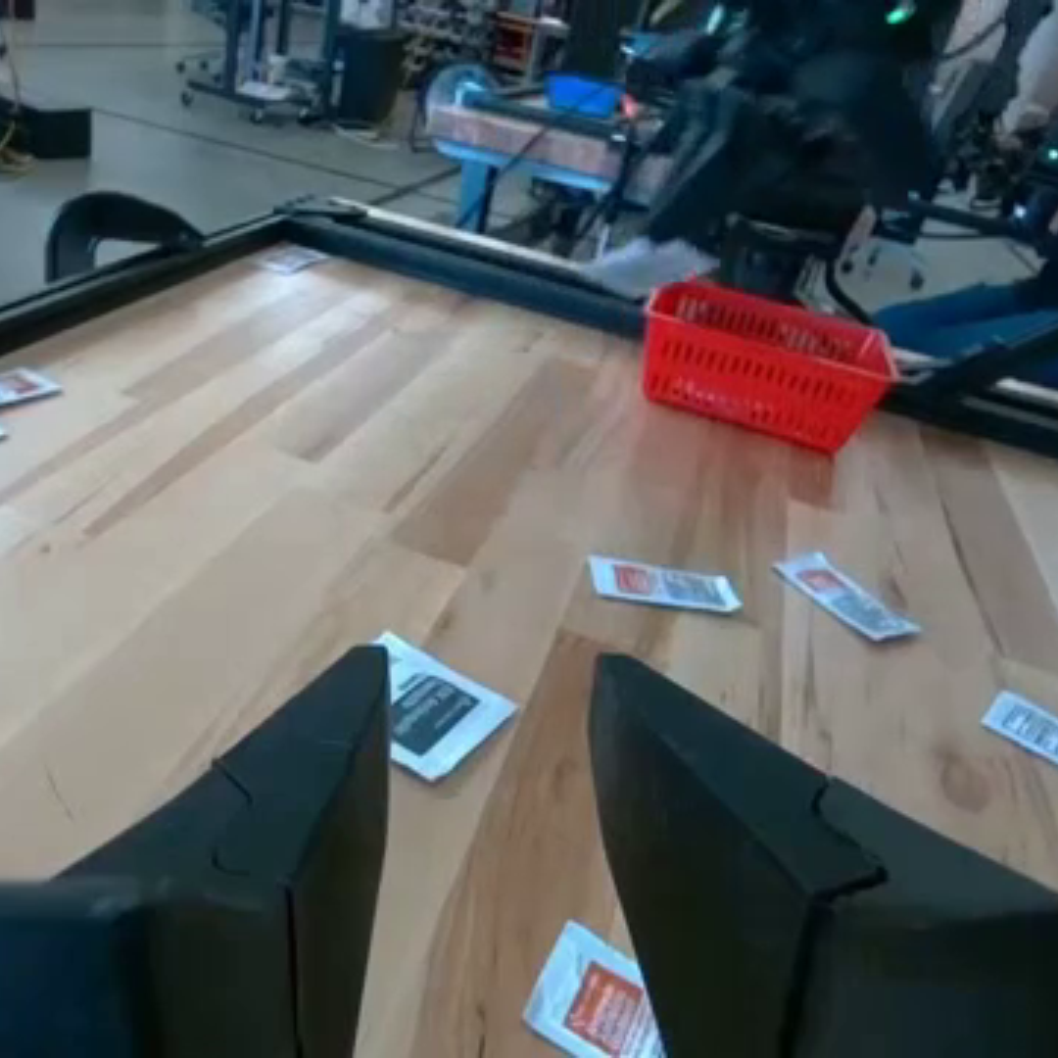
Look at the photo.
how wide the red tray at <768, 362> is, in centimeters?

14.6 cm

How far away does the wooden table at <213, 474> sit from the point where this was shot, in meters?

0.437 m

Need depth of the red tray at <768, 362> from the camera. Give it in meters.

0.582 m

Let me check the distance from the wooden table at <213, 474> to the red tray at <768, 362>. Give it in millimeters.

350 mm

